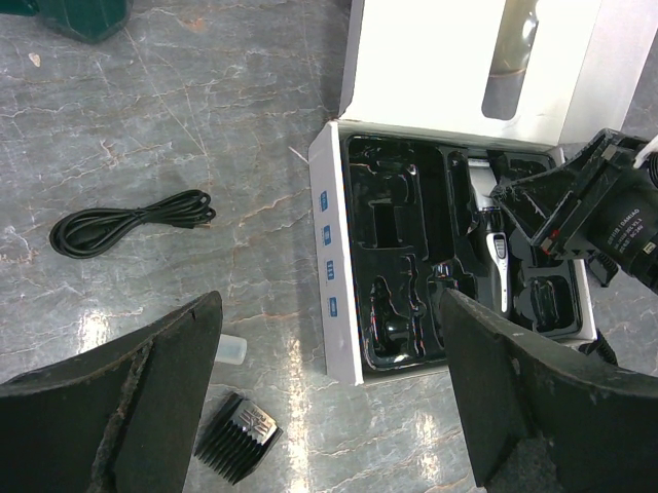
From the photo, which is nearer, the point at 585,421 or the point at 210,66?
the point at 585,421

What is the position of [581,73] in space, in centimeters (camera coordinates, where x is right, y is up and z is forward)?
(24.7, 17.5, 39.9)

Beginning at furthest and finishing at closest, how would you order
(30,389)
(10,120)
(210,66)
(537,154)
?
(537,154), (210,66), (10,120), (30,389)

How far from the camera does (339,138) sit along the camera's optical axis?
32.6 cm

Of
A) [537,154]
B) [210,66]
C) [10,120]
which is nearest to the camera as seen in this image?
[10,120]

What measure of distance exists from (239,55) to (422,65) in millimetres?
164

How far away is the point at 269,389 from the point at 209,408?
1.90 inches

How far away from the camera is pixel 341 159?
323mm

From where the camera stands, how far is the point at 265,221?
1.140 ft

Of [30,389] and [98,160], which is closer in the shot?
[30,389]

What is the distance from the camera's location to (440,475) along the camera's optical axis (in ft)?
1.229

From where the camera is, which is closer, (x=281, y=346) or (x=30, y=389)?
(x=30, y=389)

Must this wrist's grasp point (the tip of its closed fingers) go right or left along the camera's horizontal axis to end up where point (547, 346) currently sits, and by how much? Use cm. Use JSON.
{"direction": "right", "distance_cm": 5.0}

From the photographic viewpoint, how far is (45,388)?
0.062 metres

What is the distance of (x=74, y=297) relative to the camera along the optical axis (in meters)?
0.282

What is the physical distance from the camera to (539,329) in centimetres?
39.2

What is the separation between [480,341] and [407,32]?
0.281m

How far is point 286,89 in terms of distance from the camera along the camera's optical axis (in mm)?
376

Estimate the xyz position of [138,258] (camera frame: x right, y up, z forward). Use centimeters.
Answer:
(-14.9, -0.8, 30.3)

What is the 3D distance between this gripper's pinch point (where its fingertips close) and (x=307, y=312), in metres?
0.205

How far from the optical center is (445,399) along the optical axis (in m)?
0.391

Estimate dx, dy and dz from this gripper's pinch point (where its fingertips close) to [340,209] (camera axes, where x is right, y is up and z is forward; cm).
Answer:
(0.6, 4.8, 15.9)

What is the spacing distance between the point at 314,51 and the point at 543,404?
39.4 cm

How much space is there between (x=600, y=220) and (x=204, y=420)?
0.327 meters

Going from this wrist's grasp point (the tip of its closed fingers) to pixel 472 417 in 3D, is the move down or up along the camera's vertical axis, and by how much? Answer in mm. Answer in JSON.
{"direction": "down", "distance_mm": 30}

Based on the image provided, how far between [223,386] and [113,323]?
0.308 feet

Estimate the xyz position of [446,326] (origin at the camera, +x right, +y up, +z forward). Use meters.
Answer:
(0.039, -0.027, 0.139)
